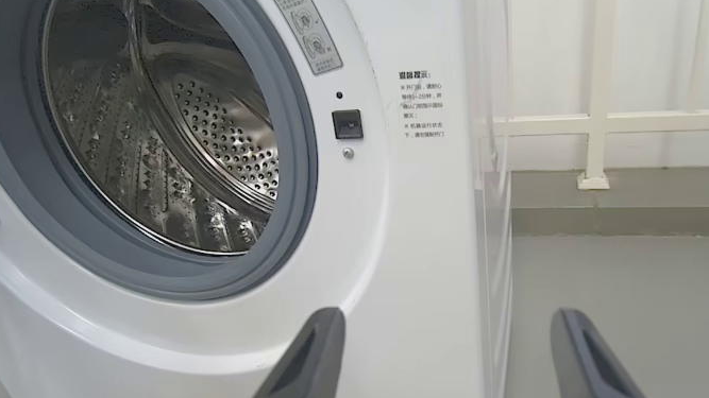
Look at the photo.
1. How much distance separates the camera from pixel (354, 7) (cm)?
Somewhere near 34.1 cm.
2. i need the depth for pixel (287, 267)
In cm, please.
Maybe 46.6 cm.
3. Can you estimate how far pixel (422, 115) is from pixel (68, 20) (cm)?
Straight line: 37.0 cm.
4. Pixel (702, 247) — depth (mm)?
About 961 mm.
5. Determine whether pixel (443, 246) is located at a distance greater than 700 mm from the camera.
No.
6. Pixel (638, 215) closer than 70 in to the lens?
Yes.
